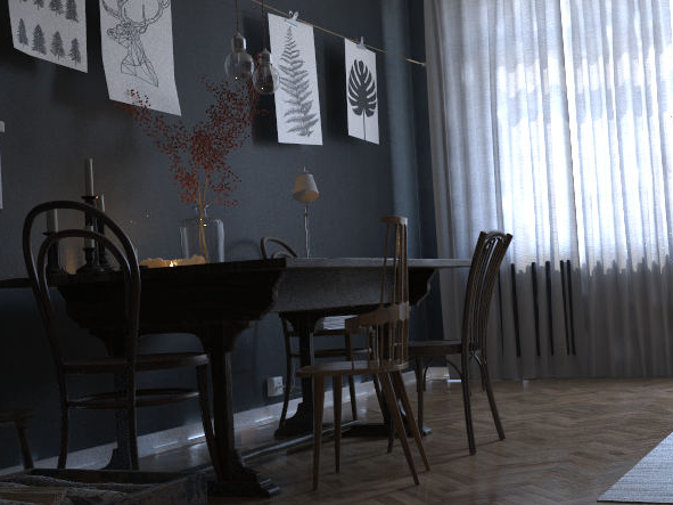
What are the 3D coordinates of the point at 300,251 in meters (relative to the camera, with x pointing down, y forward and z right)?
(-0.01, 5.47, -0.19)

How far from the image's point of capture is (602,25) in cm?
612

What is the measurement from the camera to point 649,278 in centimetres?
597

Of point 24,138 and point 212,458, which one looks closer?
point 212,458

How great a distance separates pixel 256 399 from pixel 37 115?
6.03ft

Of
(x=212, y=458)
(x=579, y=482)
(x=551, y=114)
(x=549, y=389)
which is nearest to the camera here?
(x=579, y=482)

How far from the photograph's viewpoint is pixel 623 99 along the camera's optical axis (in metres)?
6.07

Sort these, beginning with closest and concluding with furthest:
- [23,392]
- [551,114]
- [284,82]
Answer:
1. [23,392]
2. [284,82]
3. [551,114]

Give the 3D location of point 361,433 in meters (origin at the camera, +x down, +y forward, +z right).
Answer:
(0.77, 4.32, 0.11)

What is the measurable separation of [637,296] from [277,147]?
2374mm

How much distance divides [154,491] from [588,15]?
526cm

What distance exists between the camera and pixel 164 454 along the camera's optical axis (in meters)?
4.19

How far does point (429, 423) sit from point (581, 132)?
8.07ft

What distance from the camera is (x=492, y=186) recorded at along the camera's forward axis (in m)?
6.53

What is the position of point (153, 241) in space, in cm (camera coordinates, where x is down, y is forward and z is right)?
(-5, 438, -78)

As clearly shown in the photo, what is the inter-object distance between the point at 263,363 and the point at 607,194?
2.47 meters

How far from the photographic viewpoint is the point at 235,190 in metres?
4.96

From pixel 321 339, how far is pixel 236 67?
7.19 feet

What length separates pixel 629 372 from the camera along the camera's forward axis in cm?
602

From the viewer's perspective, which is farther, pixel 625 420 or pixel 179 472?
pixel 625 420

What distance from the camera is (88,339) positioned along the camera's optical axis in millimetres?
3990

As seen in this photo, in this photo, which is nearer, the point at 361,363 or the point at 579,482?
the point at 579,482

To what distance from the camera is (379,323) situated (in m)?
3.15
